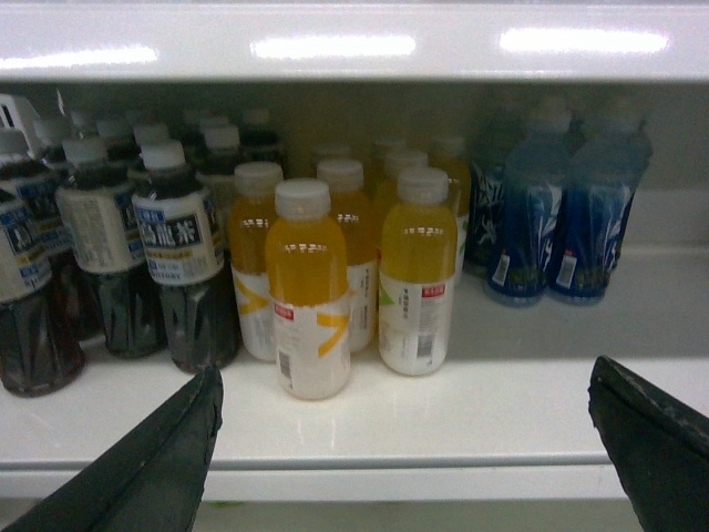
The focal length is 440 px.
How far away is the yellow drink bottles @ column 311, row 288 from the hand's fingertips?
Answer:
about 23.1 centimeters
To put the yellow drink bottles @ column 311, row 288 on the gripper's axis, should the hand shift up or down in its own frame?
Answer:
down
